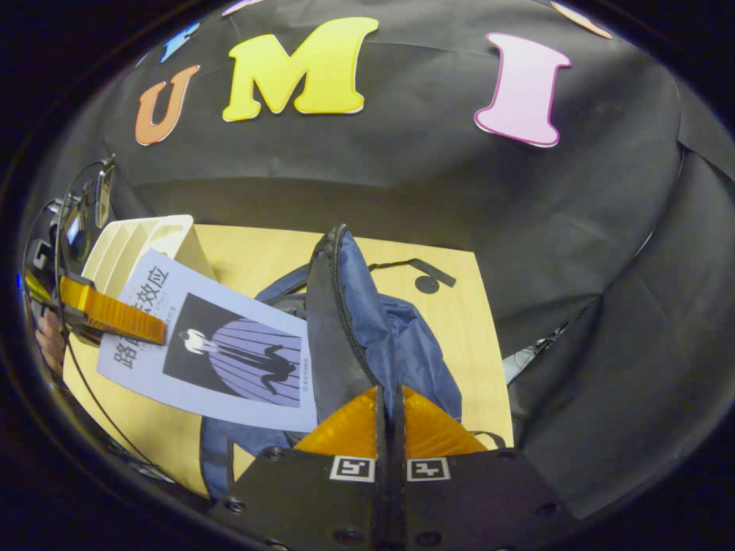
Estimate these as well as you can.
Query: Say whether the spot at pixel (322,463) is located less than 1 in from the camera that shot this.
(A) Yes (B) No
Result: B
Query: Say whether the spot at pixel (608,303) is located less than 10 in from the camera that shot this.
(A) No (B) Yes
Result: A
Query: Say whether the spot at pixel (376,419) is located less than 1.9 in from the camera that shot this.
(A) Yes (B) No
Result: B
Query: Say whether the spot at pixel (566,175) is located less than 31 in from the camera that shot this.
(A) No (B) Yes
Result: B
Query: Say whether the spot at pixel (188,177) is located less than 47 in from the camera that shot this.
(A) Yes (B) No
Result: A
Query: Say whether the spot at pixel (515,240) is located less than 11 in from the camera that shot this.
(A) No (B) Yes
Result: A
